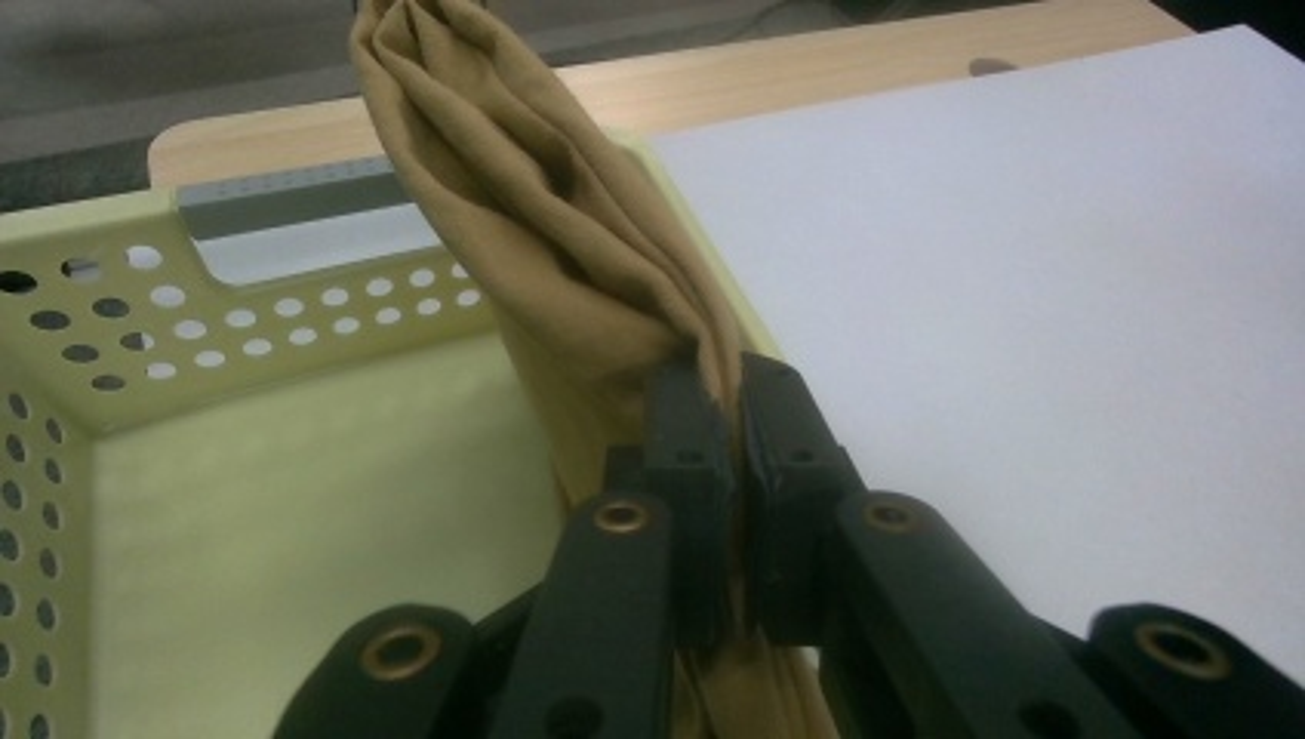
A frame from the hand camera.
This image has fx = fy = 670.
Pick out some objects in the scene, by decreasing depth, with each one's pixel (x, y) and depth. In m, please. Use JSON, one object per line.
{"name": "white board", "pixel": [1054, 309], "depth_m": 0.334}
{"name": "green plastic basket", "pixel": [207, 481], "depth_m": 0.224}

